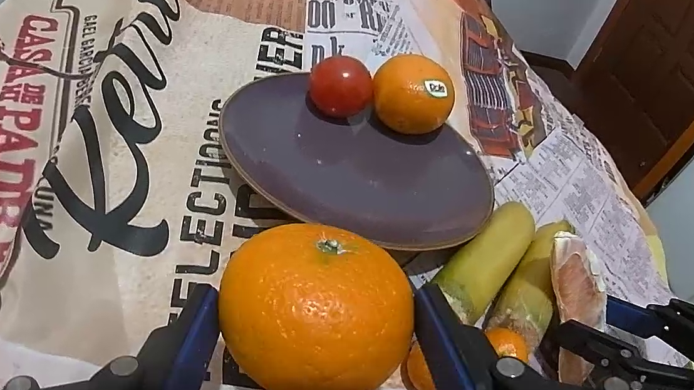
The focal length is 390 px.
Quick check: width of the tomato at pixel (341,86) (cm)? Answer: approx. 4.8 cm
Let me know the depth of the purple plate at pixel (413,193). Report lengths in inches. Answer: approx. 10.0 in
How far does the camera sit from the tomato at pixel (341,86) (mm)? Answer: approx. 277 mm
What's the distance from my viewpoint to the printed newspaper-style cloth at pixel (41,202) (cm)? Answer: approx. 17.3 cm
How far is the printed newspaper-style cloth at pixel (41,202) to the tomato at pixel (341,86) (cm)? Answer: approx. 21.6 cm
